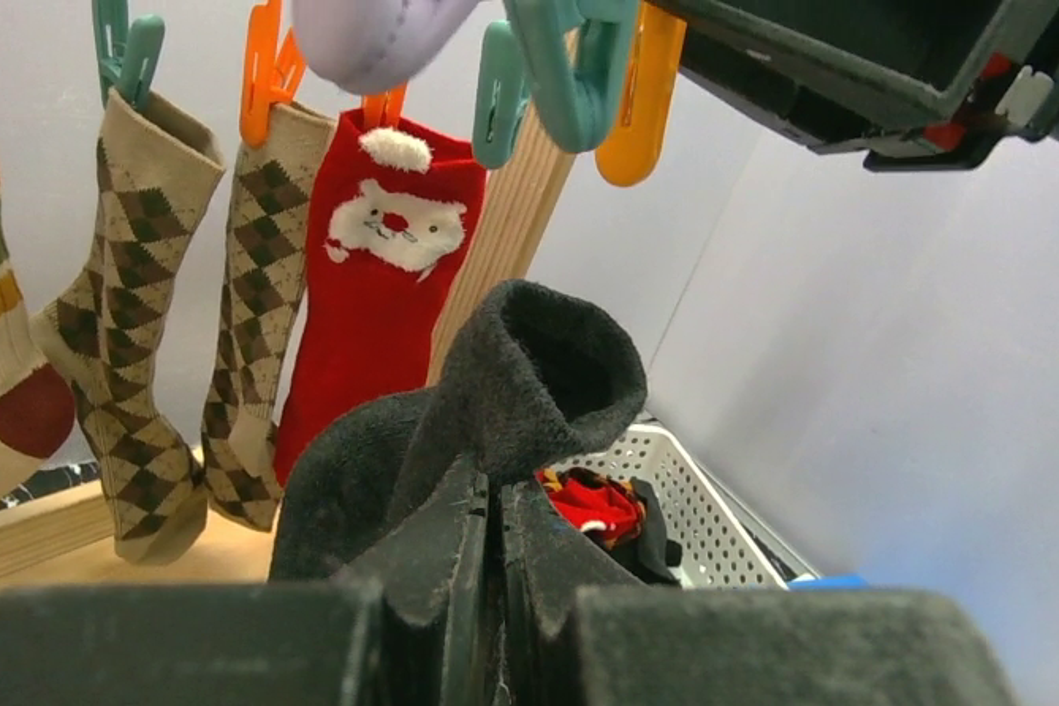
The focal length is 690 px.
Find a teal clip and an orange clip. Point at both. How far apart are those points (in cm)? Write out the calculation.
Teal clip: at (124, 78), depth ≈ 28.6 cm
Orange clip: at (273, 70), depth ≈ 29.4 cm
Offset in the image plane ≈ 6.1 cm
Depth offset = 29.4 - 28.6 = 0.8 cm
Total distance = √(offset in the image plane² + depth offset²) = √(6.1² + 0.8²) = 6.2 cm
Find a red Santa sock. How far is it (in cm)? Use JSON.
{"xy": [398, 185], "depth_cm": 30.1}
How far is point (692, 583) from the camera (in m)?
0.651
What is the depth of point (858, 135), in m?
0.165
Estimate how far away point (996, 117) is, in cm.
13.2
